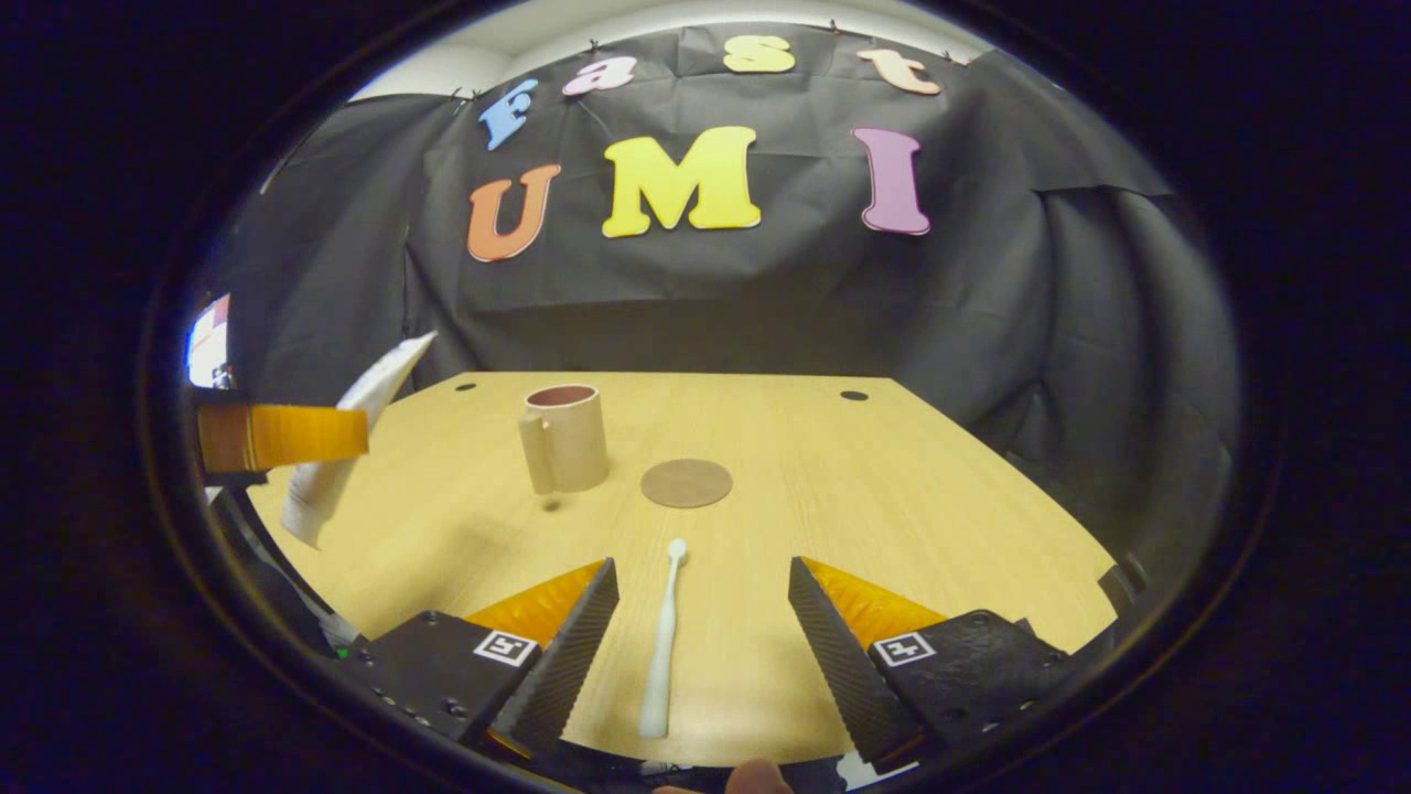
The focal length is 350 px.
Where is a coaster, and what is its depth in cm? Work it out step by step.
Pixel: (686, 483)
Endpoints: (641, 484), (732, 484)
Size in pixels = 732 - 641 = 91 px
Real size ≈ 9.1 cm
Depth = focal length * real size / size in pixels = 350 * 9.1 / 91 = 35.0 cm
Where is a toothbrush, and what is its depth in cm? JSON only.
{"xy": [664, 641], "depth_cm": 15.7}
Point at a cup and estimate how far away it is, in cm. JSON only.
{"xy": [566, 438], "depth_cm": 30.9}
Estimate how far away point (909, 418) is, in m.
0.50
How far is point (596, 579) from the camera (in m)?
0.12
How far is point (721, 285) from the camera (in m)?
0.69
